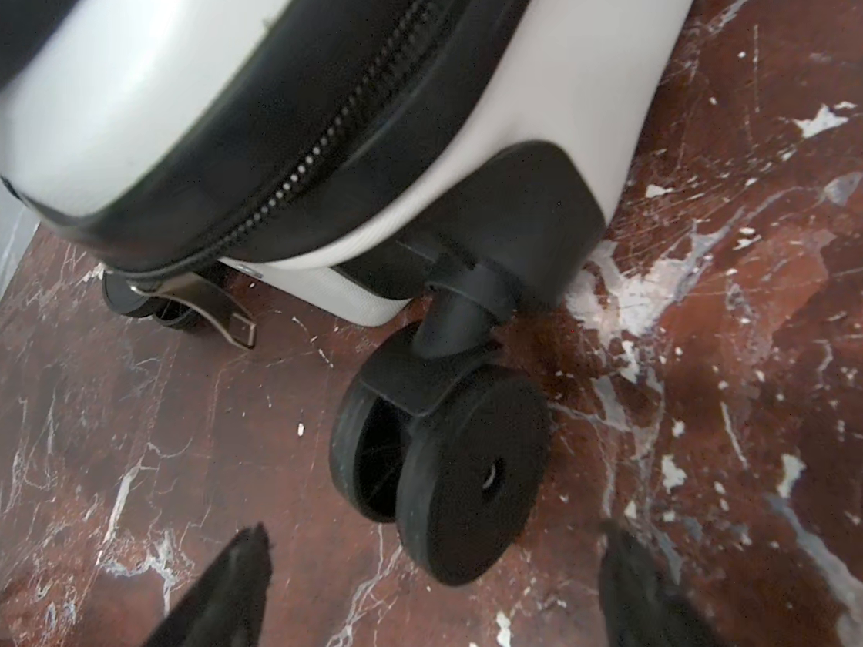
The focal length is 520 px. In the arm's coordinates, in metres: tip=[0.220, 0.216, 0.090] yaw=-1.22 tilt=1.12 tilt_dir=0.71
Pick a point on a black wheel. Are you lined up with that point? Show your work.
Black wheel: pixel (478, 450)
Going straight down, the gripper lands at: (583, 565)
Error right in the image ≈ -0.010 m
Error up in the image ≈ 0.025 m
Image right, in the arm's axes = (cos(yaw), sin(yaw)) = (cos(-1.22), sin(-1.22)) = (0.344, -0.939)
Image up, in the arm's axes = (-sin(yaw), cos(yaw)) = (0.939, 0.344)
Move = error right · image right + error up · image up = -0.010 · (0.344, -0.939) + 0.025 · (0.939, 0.344) = (0.020, 0.018) m
New position = tip + move = (0.220, 0.216) + (0.020, 0.018) = (0.240, 0.234) m
Length of the move = √(0.020² + 0.018²) = 0.027 m
Lined up (within 0.02 m)? 0.027 ≥ 0.02, so no
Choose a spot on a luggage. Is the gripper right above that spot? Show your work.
Luggage: pixel (293, 32)
Going straight down, the gripper lands at: (583, 565)
Error right in the image ≈ 0.017 m (as if seen from straight overhead; perspective puts the point's pixel left of the landing spot)
Error up in the image ≈ 0.062 m
Image right, in the arm's axes = (cos(yaw), sin(yaw)) = (cos(-1.22), sin(-1.22)) = (0.344, -0.939)
Image up, in the arm's axes = (-sin(yaw), cos(yaw)) = (0.939, 0.344)
Move = error right · image right + error up · image up = 0.017 · (0.344, -0.939) + 0.062 · (0.939, 0.344) = (0.064, 0.005) m
New position = tip + move = (0.220, 0.216) + (0.064, 0.005) = (0.284, 0.221) m
Length of the move = √(0.064² + 0.005²) = 0.064 m
Lined up (within 0.02 m)? 0.064 ≥ 0.02, so no
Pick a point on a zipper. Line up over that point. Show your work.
Zipper: pixel (411, 42)
Going straight down, the gripper lands at: (583, 565)
Error right in the image ≈ 0.027 m (as if seen from straight overhead; perspective puts the point's pixel left of the landing spot)
Error up in the image ≈ 0.070 m
Image right, in the arm's axes = (cos(yaw), sin(yaw)) = (cos(-1.22), sin(-1.22)) = (0.344, -0.939)
Image up, in the arm's axes = (-sin(yaw), cos(yaw)) = (0.939, 0.344)
Move = error right · image right + error up · image up = 0.027 · (0.344, -0.939) + 0.070 · (0.939, 0.344) = (0.075, -0.001) m
New position = tip + move = (0.220, 0.216) + (0.075, -0.001) = (0.295, 0.215) m
Length of the move = √(0.075² + (-0.001)²) = 0.075 m
Lined up before moving (within 0.02 m)? 0.075 ≥ 0.02, so no
